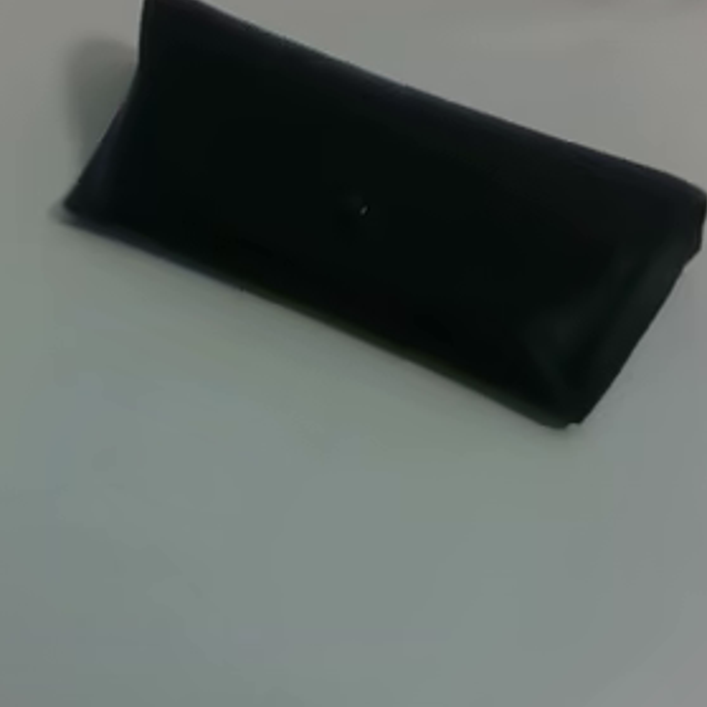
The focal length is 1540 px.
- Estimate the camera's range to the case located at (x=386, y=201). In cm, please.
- It's about 39.8 cm away.
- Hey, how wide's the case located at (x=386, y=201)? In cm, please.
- 6.4 cm wide.
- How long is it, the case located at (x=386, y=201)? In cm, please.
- Probably 14.9 cm.
